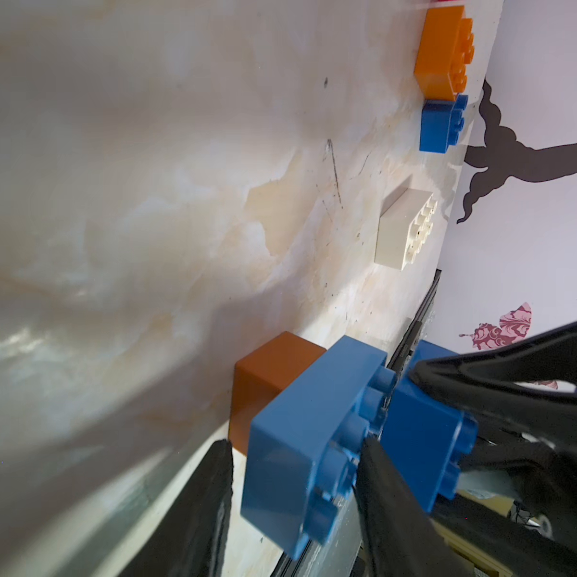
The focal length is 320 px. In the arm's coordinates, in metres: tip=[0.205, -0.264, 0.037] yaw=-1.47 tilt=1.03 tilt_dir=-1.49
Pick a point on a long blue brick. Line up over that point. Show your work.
Long blue brick: at (291, 393)
Where the gripper would land: (241, 430)
Error right in the picture ≈ 0.006 m
Error up in the picture ≈ 0.019 m
Picture right, in the arm's axes = (cos(yaw), sin(yaw)) = (cos(-1.47), sin(-1.47)) = (0.101, -0.995)
Picture up, in the arm's axes = (-sin(yaw), cos(yaw)) = (0.995, 0.101)
Move = error right × picture right + error up × picture up = 0.006 × (0.101, -0.995) + 0.019 × (0.995, 0.101) = (0.020, -0.004) m
Target = tip + move = (0.205, -0.264) + (0.020, -0.004) = (0.225, -0.268) m
Length of the move = √(0.020² + (-0.004)²) = 0.02040 m
Lined up before the move (within 0.02 m)? 0.02040 ≥ 0.02, so no
